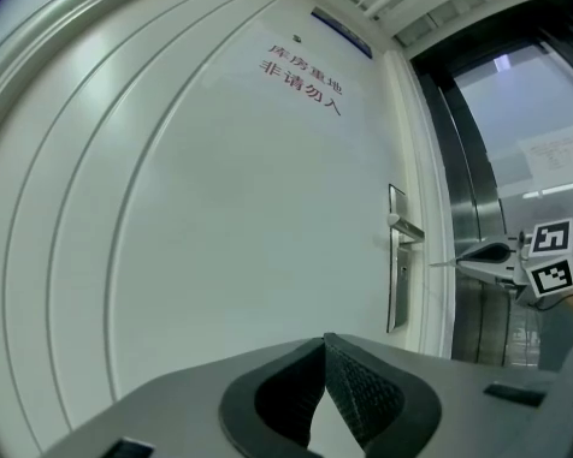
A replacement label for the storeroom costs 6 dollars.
Is it the case that the spot at (273, 170) lies farther from the camera than the spot at (359, 366)? Reply YES or NO. -> YES
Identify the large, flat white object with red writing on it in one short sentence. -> It is a white door.
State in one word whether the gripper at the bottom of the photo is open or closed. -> Closed
Depth-wise, the spot @ (395, 268) or the spot at (238, 176): which comes first? -> the spot at (238, 176)
How far back from the lens is the spot at (231, 344)? -> approx. 7.3 inches
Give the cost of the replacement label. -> 6 dollars
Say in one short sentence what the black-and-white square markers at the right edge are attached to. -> The markers are on another robotic gripper.
